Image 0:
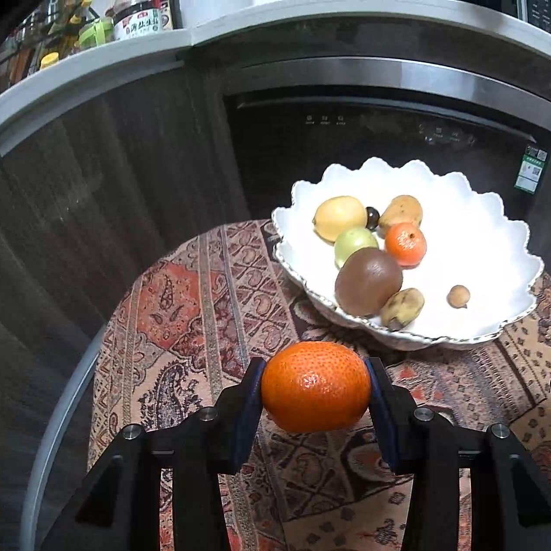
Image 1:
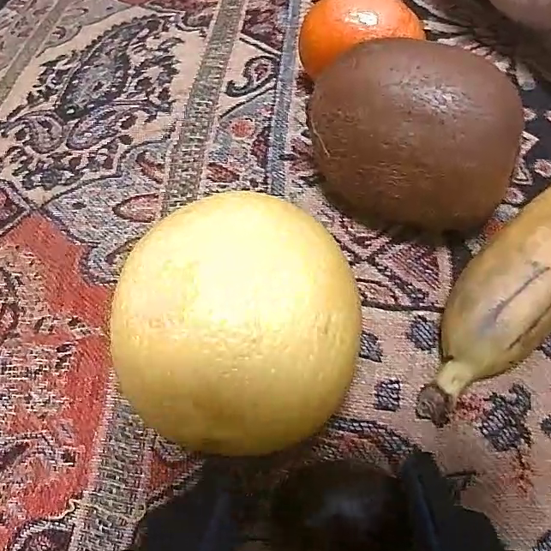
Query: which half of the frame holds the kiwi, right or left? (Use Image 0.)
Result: right
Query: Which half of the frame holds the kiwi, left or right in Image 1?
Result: right
